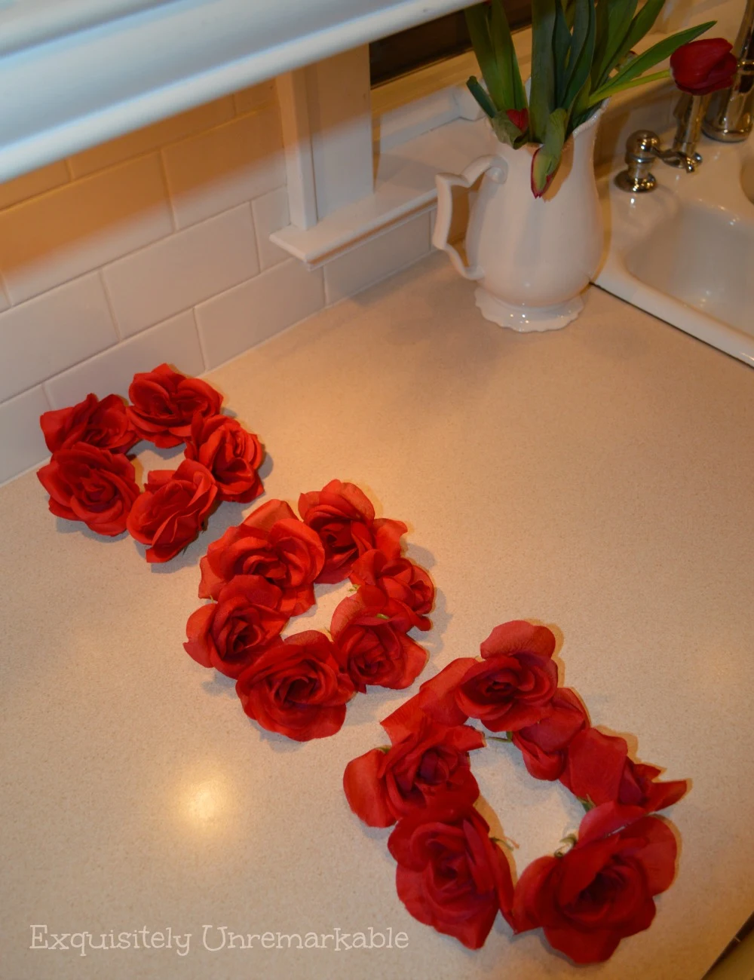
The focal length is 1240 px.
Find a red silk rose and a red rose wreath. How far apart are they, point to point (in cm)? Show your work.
Red silk rose: at (599, 883), depth ≈ 83.5 cm
Red rose wreath: at (461, 836), depth ≈ 83.6 cm
Difference in the image plane ≈ 9.8 cm
Depth difference = 83.6 - 83.5 = 0.1 cm
Straight-line distance = sqrt(difference in the image plane^2 + depth difference^2) = sqrt(9.8^2 + 0.1^2) = 9.8 cm
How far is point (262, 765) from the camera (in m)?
0.912
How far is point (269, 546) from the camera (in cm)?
97.4
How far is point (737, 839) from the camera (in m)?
0.873
